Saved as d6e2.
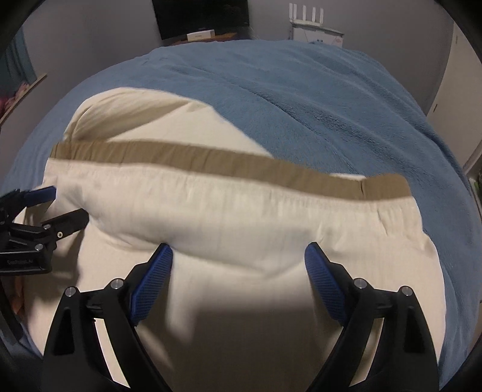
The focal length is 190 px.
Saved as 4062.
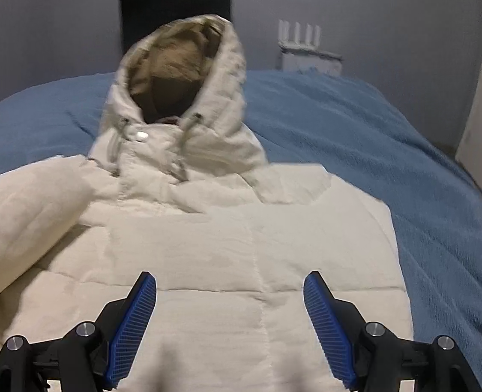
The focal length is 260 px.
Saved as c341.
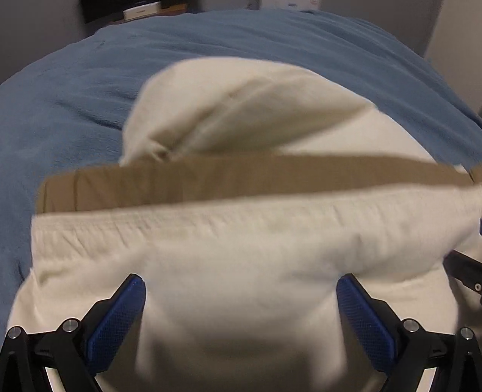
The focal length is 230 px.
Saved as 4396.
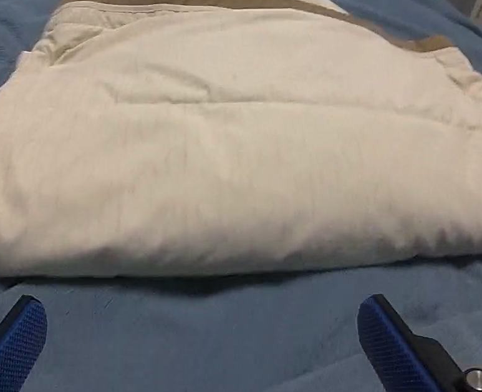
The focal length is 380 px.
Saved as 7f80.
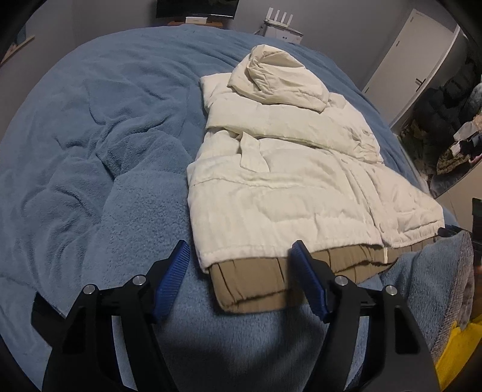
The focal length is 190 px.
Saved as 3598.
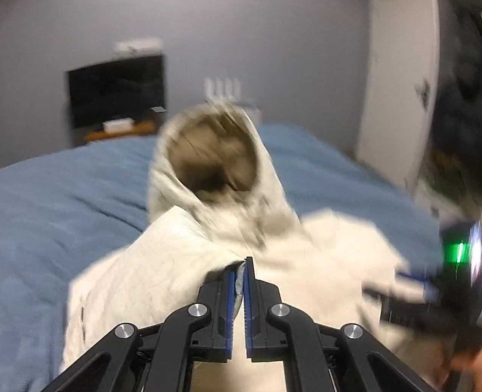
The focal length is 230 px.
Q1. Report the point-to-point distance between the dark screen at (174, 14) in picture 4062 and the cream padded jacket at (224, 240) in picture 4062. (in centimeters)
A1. 164.8 cm.

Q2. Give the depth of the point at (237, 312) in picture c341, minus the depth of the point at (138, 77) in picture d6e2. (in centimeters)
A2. -30.5 cm.

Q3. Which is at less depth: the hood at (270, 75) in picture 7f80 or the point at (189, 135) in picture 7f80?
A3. The point at (189, 135) in picture 7f80.

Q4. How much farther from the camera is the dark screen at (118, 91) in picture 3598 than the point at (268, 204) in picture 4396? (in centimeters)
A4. 111.0 cm.

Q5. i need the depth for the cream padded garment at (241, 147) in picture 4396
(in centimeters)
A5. 25.3 cm.

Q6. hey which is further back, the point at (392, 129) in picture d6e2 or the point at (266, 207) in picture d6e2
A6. The point at (392, 129) in picture d6e2.

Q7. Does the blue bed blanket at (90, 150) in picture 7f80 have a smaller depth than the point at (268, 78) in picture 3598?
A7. Yes.

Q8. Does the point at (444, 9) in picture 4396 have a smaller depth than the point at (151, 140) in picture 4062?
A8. No.

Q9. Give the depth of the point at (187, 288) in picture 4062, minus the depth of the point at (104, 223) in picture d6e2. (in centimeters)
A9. 8.6 cm.

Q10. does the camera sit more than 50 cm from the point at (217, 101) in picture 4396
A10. No.

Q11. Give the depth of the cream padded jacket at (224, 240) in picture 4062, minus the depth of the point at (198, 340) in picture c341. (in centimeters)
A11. 14.0 cm.

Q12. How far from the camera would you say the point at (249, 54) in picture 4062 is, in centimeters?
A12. 153.2 cm.

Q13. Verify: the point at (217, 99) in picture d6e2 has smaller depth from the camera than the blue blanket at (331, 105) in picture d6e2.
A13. No.

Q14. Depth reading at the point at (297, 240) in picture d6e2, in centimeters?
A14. 11.2 cm.

